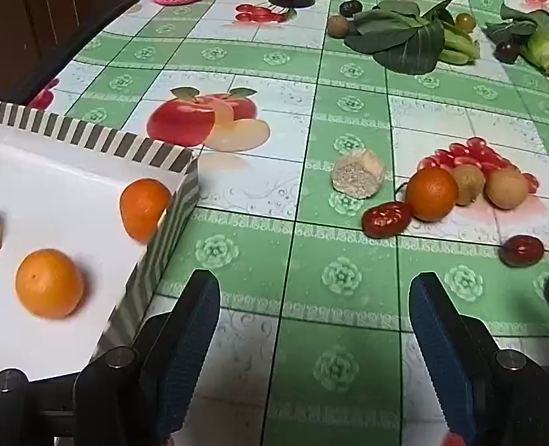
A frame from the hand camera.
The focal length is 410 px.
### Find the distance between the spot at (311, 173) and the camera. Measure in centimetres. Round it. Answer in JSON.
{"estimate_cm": 25}

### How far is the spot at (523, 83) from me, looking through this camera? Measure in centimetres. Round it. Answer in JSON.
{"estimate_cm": 34}

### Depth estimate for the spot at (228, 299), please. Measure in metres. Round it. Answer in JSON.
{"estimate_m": 0.20}

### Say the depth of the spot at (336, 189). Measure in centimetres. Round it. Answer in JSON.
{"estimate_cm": 24}

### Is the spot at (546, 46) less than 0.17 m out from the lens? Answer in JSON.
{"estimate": false}

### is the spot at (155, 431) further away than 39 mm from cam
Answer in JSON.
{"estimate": true}

